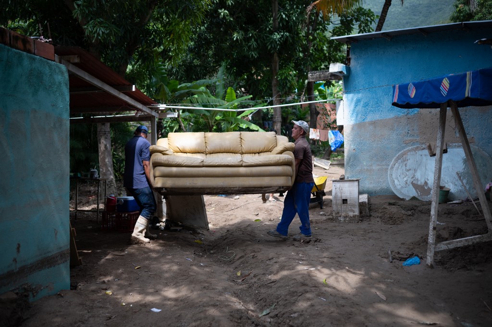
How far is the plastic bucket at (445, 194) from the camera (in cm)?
860.2
